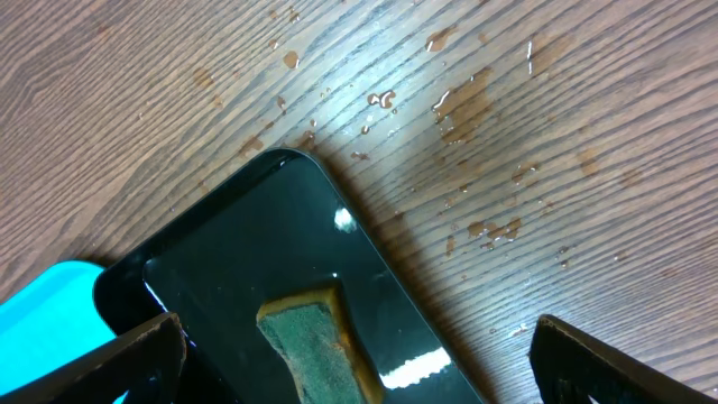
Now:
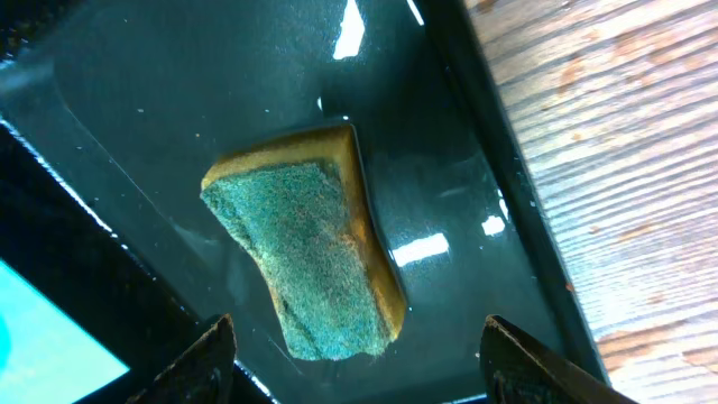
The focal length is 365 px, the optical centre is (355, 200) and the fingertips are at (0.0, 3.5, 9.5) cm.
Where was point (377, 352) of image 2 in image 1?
out of view
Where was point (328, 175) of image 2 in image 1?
[323, 311]
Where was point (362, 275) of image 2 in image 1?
[349, 368]
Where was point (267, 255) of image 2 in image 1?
[292, 357]
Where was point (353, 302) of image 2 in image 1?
[345, 386]
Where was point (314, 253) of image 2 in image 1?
[319, 355]
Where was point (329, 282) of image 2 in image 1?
[328, 373]
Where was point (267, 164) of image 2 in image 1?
[291, 305]
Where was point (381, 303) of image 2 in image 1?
[363, 386]
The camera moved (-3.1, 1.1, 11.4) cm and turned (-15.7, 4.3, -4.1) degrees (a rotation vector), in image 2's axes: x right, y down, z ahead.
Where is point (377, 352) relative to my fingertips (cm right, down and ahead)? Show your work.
In image 1: out of view, so can't triangulate
Depth by eye ≈ 16.0 cm
Right of the camera = (x - centre x) × depth / focal length = (377 - 355) × 16.0 / 365 = 1.0 cm
Down from the camera = (y - centre y) × depth / focal length = (352 - 200) × 16.0 / 365 = 6.7 cm
Offset = (right, down, depth) - fingertips = (1.0, 6.7, 16.0) - (0.0, 3.5, 9.5) = (1.0, 3.2, 6.5) cm
Between the fingers? no
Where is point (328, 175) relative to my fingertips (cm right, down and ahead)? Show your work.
In image 1: (323, 311)
Lens distortion: small
Corrected for the turn = (323, 311) rotated by (15.7, -4.3, 4.1) degrees = (293, 205)
Parallax in x = 293 - 328 = -35 px
Pixels from centre = 293 - 355 = -62 px
Depth = (focal length × move right - pixels from centre × move ahead) / parallax = (365 × (-3.1) - (-62) × 11.4) / (-35) = (-1131.5 - (-706.8)) / (-35) = -424.7 / (-35) = 12.1 cm
Right of the camera = (x - centre x) × depth / focal length = (328 - 355) × 12.1 / 365 = -0.9 cm
Down from the camera = (y - centre y) × depth / focal length = (175 - 200) × 12.1 / 365 = -0.8 cm
Offset = (right, down, depth) - fingertips = (-0.9, -0.8, 12.1) - (0.0, 3.5, 9.5) = (-0.9, -4.3, 2.6) cm
Between the fingers? no
